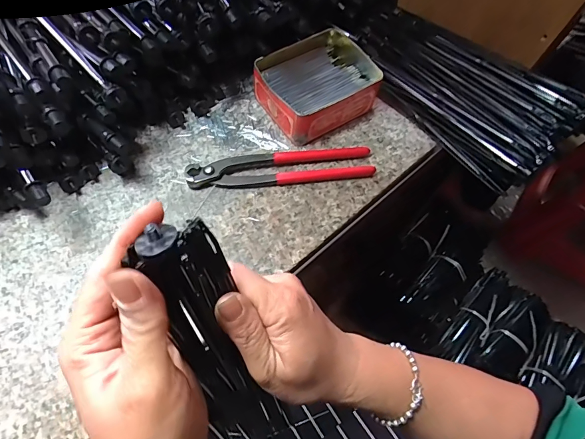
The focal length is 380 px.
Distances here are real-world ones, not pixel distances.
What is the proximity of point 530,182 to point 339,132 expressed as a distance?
102.3cm

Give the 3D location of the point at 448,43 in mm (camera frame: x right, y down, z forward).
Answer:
(200, -227, 493)

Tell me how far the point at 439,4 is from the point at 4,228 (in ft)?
2.04

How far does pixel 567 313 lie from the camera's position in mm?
1300

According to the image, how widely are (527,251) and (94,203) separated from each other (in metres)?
1.34

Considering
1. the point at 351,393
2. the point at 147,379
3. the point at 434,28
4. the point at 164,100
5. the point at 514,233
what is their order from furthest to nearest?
the point at 514,233, the point at 434,28, the point at 164,100, the point at 351,393, the point at 147,379

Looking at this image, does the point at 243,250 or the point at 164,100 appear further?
the point at 164,100

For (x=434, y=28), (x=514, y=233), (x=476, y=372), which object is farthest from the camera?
(x=514, y=233)

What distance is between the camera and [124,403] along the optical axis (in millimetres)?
149

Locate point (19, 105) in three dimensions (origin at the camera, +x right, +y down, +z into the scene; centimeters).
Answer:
(-22.1, -9.2, 29.6)

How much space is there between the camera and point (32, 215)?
1.187 ft

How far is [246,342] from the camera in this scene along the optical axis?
0.667 feet

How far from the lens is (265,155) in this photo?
0.40 meters

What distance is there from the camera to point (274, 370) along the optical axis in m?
0.21

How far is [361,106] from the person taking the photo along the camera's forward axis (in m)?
0.43

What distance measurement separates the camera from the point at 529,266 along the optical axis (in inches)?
51.36

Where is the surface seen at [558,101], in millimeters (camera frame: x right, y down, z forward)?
(297, -132, 433)

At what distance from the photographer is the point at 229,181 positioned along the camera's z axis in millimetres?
385

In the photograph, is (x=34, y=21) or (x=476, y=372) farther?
(x=34, y=21)

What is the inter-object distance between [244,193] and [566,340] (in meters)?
1.02

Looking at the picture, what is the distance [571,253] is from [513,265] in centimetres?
22.4

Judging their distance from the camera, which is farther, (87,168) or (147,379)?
(87,168)

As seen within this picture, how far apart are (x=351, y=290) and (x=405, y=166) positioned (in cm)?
68.3
